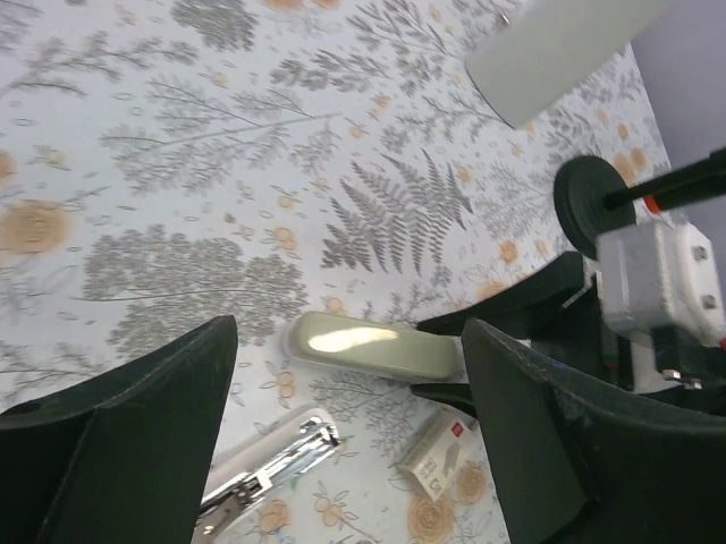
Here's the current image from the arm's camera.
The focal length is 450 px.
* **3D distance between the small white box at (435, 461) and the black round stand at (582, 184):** 317mm
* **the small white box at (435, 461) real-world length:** 53mm
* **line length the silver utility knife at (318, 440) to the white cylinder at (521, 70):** 352mm
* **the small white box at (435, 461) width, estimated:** 32mm
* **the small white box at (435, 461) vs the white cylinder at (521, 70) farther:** the white cylinder
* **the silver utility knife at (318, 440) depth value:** 271mm
